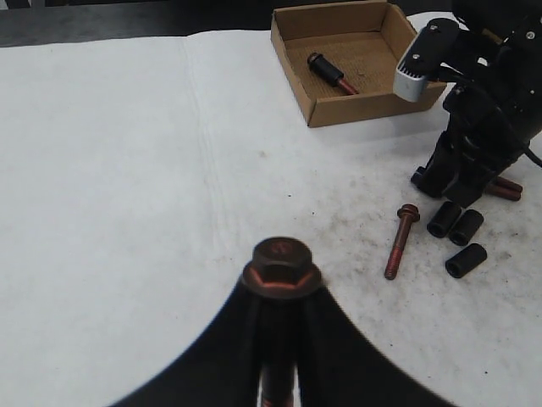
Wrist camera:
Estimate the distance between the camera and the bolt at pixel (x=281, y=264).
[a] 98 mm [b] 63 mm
a
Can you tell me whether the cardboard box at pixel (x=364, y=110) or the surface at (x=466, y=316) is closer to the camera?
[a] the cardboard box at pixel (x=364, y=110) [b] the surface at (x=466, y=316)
b
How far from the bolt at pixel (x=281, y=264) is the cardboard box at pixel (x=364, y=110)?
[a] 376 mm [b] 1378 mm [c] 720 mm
a
